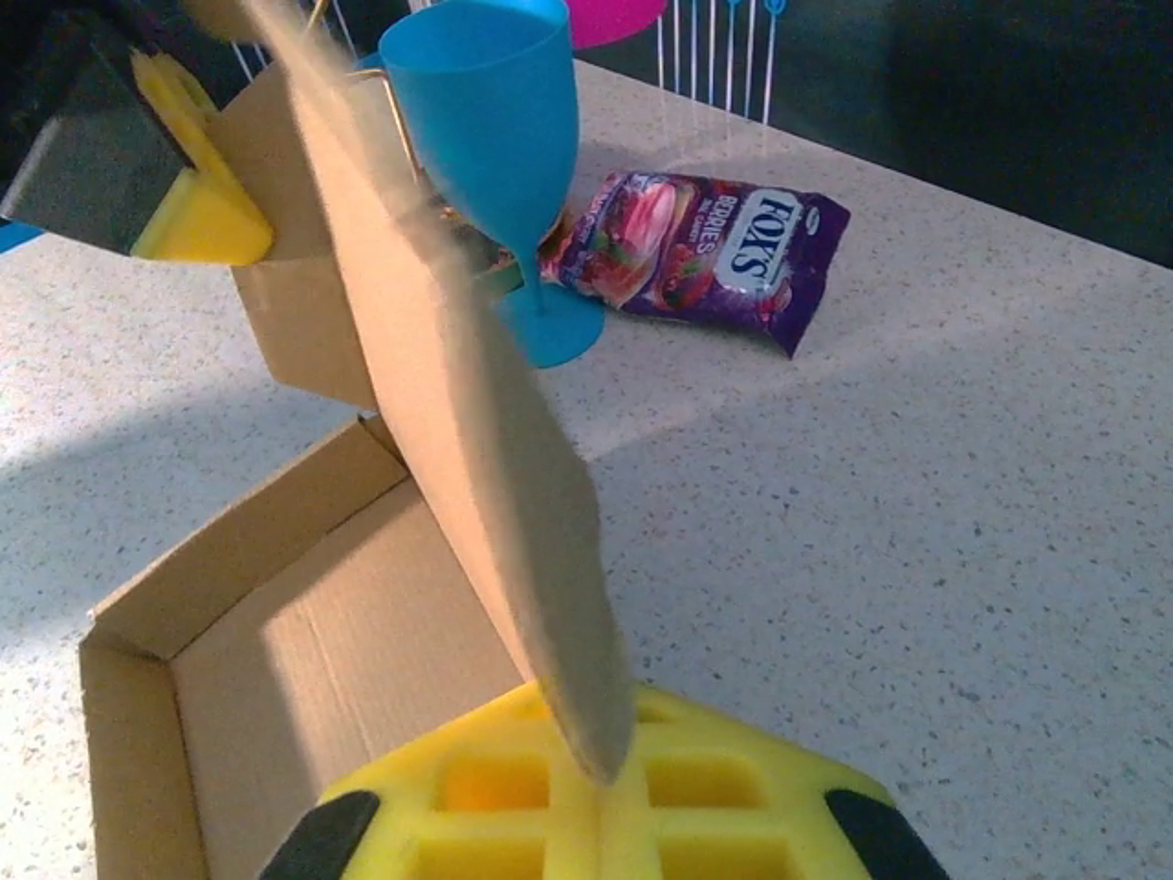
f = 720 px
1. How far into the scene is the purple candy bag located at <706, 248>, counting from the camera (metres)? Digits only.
0.403
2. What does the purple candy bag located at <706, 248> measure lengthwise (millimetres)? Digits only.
155
